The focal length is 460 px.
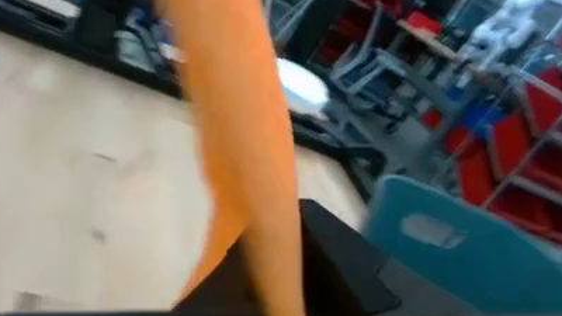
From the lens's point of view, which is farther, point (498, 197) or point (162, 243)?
point (498, 197)

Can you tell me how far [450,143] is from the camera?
3.343 m

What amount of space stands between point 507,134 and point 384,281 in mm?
3176

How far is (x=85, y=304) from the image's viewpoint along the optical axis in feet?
0.848

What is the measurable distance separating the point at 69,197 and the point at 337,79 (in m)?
3.426

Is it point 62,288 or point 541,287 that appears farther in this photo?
point 541,287

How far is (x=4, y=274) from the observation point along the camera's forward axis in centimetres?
24.5

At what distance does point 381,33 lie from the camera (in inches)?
152.34

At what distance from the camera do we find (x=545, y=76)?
280.5 cm

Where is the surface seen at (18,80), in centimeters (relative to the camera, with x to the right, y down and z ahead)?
(-24.2, -7.1, 40.0)

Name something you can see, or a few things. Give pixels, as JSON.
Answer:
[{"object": "hanging orange strip", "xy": [270, 233]}]

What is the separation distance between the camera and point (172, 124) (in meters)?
0.489

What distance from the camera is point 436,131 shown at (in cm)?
345.7

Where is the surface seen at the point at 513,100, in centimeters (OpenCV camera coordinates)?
(149.9, -37.7, 302.8)

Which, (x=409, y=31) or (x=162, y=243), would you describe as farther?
(x=409, y=31)

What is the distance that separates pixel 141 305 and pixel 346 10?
13.796 feet

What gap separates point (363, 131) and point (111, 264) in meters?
3.596

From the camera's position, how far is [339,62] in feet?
12.147
